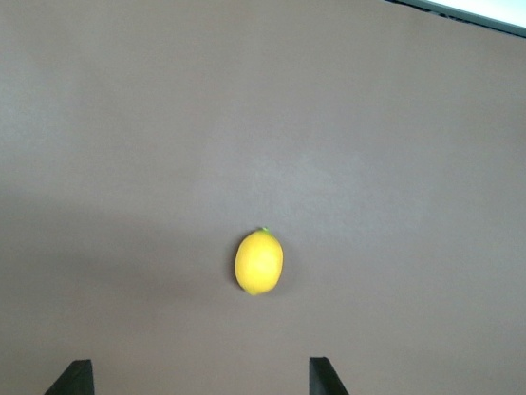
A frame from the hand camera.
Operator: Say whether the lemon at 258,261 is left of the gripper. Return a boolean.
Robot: False
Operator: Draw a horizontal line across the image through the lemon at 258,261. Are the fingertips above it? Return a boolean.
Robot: False
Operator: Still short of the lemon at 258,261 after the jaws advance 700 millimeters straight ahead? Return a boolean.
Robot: False
